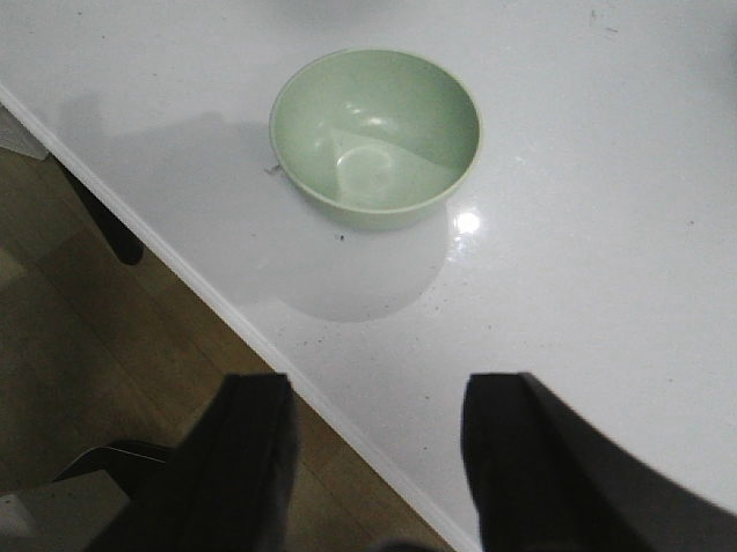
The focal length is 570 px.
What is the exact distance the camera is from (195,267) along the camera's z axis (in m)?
0.374

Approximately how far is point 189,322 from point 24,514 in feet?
1.775

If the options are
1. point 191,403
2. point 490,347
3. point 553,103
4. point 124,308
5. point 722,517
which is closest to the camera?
point 722,517

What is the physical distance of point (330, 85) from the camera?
39.0 cm

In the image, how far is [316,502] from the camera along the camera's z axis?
1.019m

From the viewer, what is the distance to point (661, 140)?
1.437ft

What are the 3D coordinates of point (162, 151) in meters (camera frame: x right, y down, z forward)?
(-0.150, -0.091, 0.414)

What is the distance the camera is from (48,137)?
0.416m

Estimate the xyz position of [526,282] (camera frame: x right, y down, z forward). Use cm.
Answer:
(10.5, 0.5, 37.9)

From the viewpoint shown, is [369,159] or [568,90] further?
[568,90]

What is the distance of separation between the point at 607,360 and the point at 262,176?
261 millimetres

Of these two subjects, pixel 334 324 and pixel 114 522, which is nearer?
pixel 114 522

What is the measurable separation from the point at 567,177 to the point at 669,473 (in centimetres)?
20.6

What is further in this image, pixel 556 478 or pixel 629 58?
pixel 629 58

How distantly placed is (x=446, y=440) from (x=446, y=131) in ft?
0.660

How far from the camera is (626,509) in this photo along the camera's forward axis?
71 millimetres

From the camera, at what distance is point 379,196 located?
0.402 meters

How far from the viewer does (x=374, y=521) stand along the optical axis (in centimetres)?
101.1

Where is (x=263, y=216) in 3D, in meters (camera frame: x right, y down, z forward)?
(-0.072, -0.041, 0.393)

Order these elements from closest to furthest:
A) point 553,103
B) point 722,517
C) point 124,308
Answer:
1. point 722,517
2. point 553,103
3. point 124,308

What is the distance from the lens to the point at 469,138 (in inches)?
14.28

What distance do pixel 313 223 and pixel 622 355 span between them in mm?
216

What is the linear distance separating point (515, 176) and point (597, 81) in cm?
12.5
